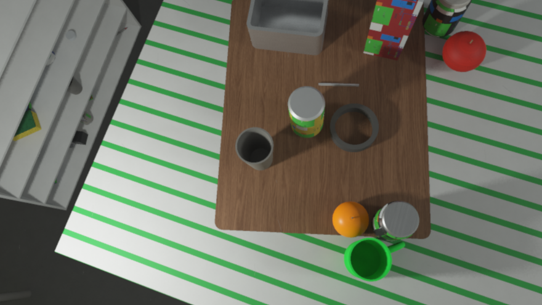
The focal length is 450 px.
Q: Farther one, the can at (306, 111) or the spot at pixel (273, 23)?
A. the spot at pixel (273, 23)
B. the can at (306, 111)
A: A. the spot at pixel (273, 23)
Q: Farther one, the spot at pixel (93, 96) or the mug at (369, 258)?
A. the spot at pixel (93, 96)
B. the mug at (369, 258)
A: A. the spot at pixel (93, 96)
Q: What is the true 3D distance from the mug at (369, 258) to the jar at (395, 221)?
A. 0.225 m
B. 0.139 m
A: B. 0.139 m
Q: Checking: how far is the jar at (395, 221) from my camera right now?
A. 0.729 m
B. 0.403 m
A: A. 0.729 m
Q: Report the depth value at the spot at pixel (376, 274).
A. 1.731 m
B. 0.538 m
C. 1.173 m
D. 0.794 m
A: D. 0.794 m
